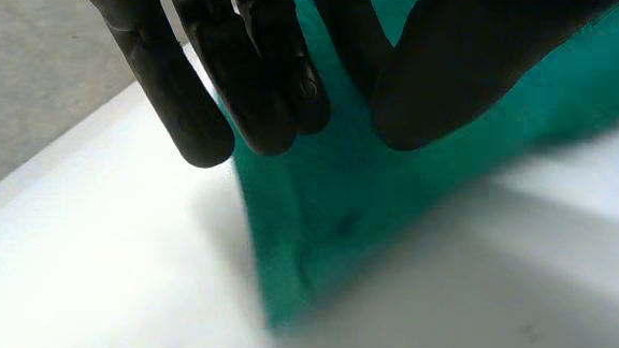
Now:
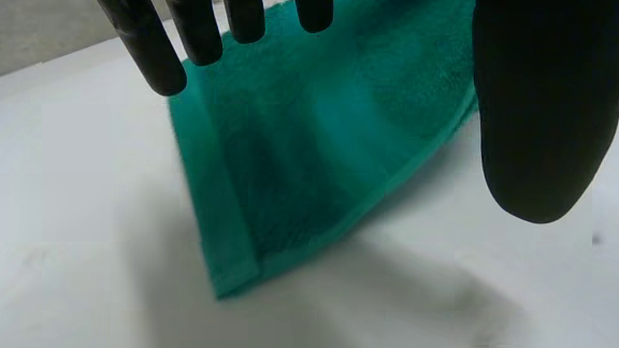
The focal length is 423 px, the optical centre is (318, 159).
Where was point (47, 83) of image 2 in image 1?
[107, 128]
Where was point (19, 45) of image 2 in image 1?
[69, 99]
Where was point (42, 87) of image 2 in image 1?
[103, 134]
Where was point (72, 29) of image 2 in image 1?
[113, 68]
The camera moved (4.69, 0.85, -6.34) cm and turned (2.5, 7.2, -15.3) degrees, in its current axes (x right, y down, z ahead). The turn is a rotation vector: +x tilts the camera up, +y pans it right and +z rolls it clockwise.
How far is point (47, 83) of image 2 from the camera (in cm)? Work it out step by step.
Match in image 1: (107, 128)
Lens distortion: small
Without the rotation = (107, 128) rotated by (-2.5, -7.2, 15.3) degrees = (53, 79)
Parallax in x = 53 - 47 = 6 px, too small to triangulate
Estimated depth ≈ 46.8 cm
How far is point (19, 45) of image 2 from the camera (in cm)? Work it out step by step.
Match in image 1: (69, 99)
Lens distortion: small
Without the rotation = (69, 99) rotated by (-2.5, -7.2, 15.3) degrees = (20, 38)
Parallax in y = 38 - 45 = -7 px, too small to triangulate
Estimated depth ≈ 58.2 cm
